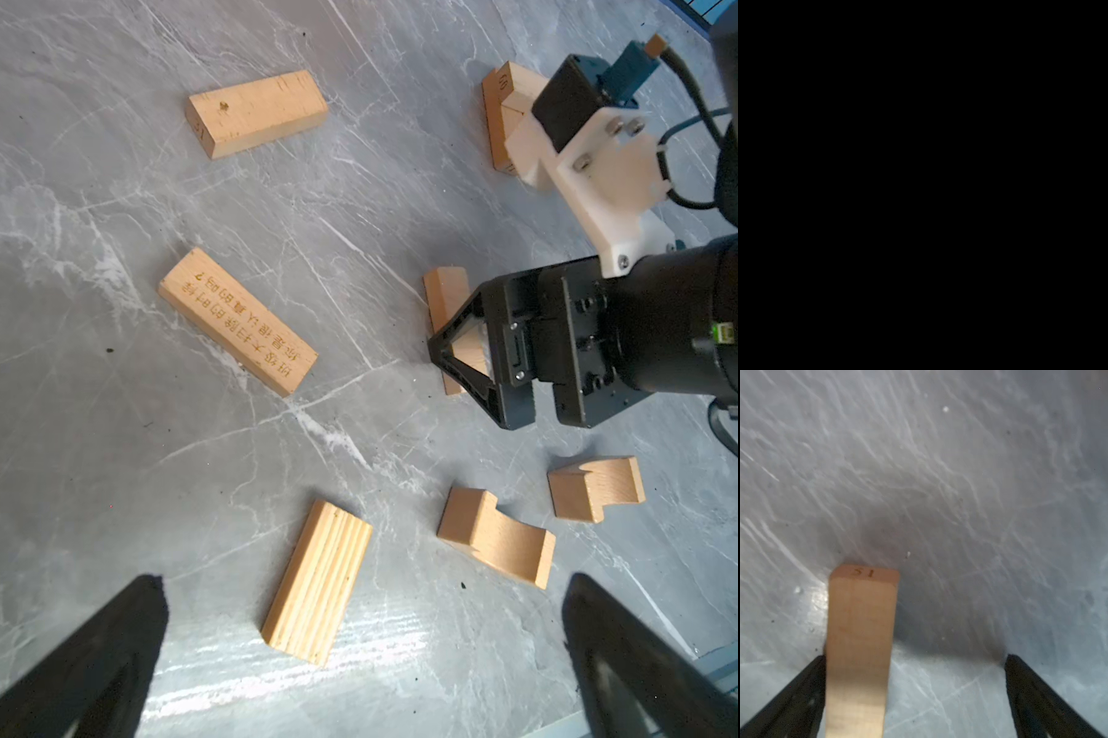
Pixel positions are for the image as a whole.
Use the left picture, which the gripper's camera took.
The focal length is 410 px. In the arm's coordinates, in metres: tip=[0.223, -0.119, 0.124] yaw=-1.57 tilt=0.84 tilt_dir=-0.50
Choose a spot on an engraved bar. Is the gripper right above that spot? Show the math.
Engraved bar: at (239, 321)
Spot straight below the gripper: (245, 536)
Gap right in the picture ≈ -0.012 m
Gap up in the picture ≈ 0.091 m
Picture right, in the arm's axes = (cos(yaw), sin(yaw)) = (cos(-1.57), sin(-1.57)) = (0.001, -1.000)
Picture up, in the arm's axes = (-sin(yaw), cos(yaw)) = (1.000, 0.001)
Move = gap right × picture right + gap up × picture up = -0.012 × (0.001, -1.000) + 0.091 × (1.000, 0.001) = (0.091, 0.012) m
New position = tip + move = (0.223, -0.119) + (0.091, 0.012) = (0.314, -0.107) m
Distance to move = √(0.091² + 0.012²) = 0.092 m
Lined up (within 0.02 m)? 0.092 ≥ 0.02, so no
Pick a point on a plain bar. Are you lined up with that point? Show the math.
Plain bar: at (257, 114)
Spot straight below the gripper: (245, 536)
Gap right in the picture ≈ -0.010 m (measured parallel to the ground, though from here the point appears right of the landing spot)
Gap up in the picture ≈ 0.198 m
Picture right, in the arm's axes = (cos(yaw), sin(yaw)) = (cos(-1.57), sin(-1.57)) = (0.001, -1.000)
Picture up, in the arm's axes = (-sin(yaw), cos(yaw)) = (1.000, 0.001)
Move = gap right × picture right + gap up × picture up = -0.010 × (0.001, -1.000) + 0.198 × (1.000, 0.001) = (0.198, 0.010) m
New position = tip + move = (0.223, -0.119) + (0.198, 0.010) = (0.421, -0.109) m
Distance to move = √(0.198² + 0.010²) = 0.198 m
Lined up (within 0.02 m)? 0.198 ≥ 0.02, so no
